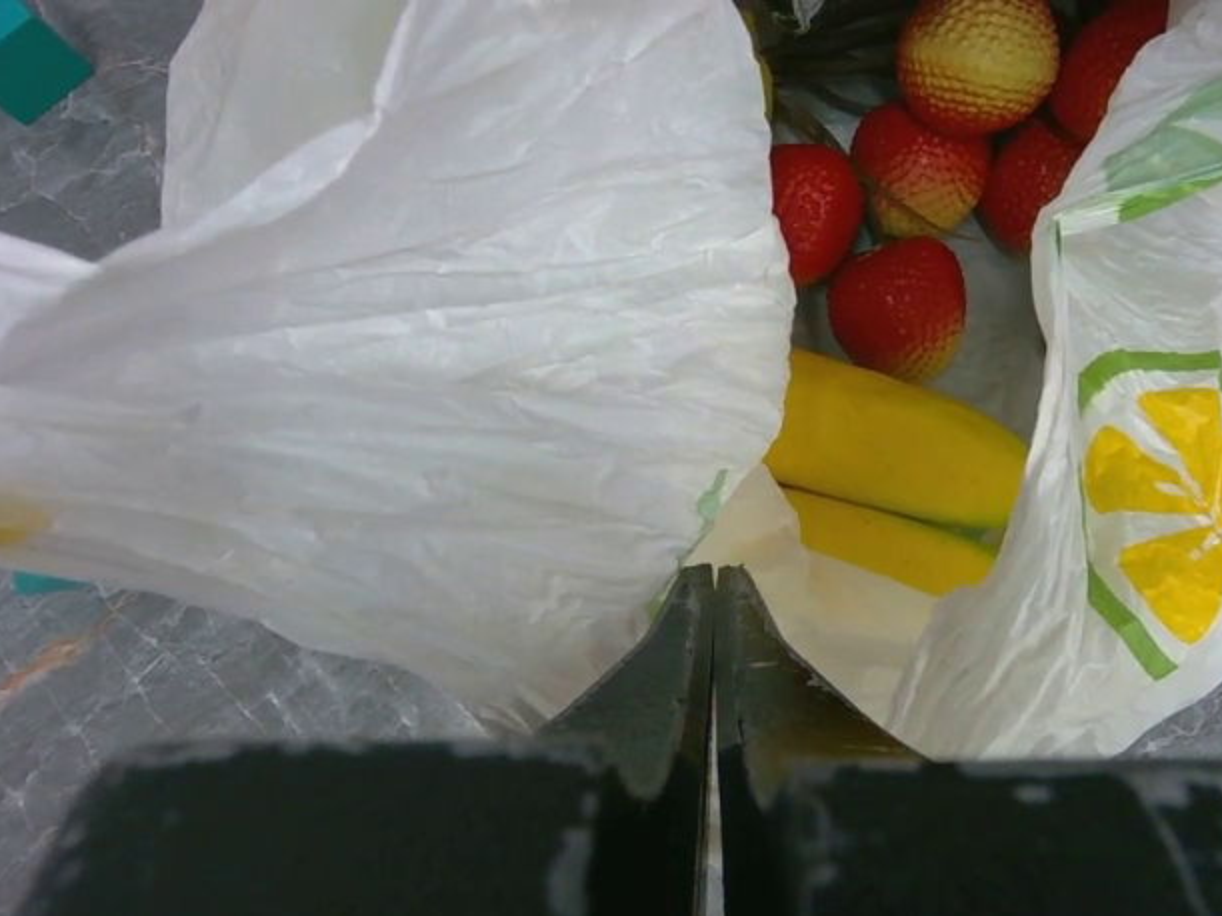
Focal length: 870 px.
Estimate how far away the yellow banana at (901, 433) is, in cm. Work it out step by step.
Actual size ≈ 3.0 cm
Edges: (882, 508), (914, 386)
Size in pixels = sqrt((914 - 882)^2 + (508 - 386)^2) = 126 px
Distance from the camera = focal length * actual size / size in pixels = 870 * 3.0 / 126 = 20.7 cm
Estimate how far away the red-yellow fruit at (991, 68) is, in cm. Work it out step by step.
Actual size ≈ 3.5 cm
Edges: (899, 68), (1057, 68)
Size in pixels = 1057 - 899 = 158 px
Distance from the camera = focal length * actual size / size in pixels = 870 * 3.5 / 158 = 19.3 cm
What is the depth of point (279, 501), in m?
0.15
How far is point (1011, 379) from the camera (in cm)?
25.2
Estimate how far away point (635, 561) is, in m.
0.15
